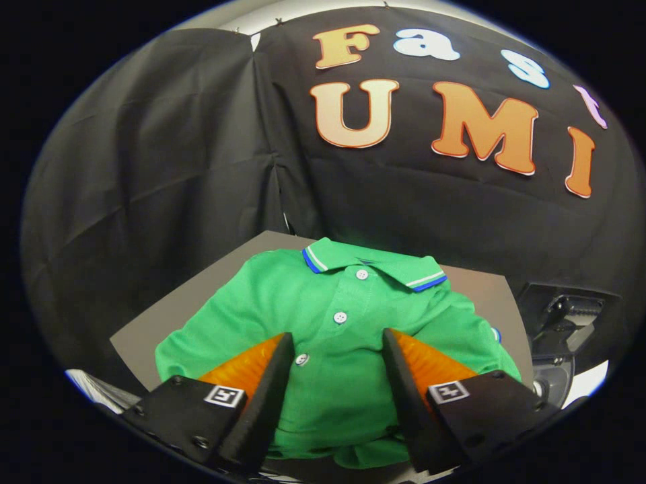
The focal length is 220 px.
> Compare the point at (x=198, y=173) with the point at (x=398, y=165): which one is closer to the camera?
point at (x=198, y=173)
> What's the depth of the point at (x=471, y=265) in this frame? I need it in millimeters. Digits only.
708
> Depth to the point at (x=433, y=138), please. I need it in millimeters. Digits only.
558
> What's the z-distance of the point at (x=472, y=278) from the camera? I need it in millimeters. Digits only.
241
> What depth does the camera see the point at (x=389, y=150) at? I need it in millimeters. Digits only.
655
> Need depth of the point at (x=290, y=107) from the camera. I need it in millimeters. Digits only.
698
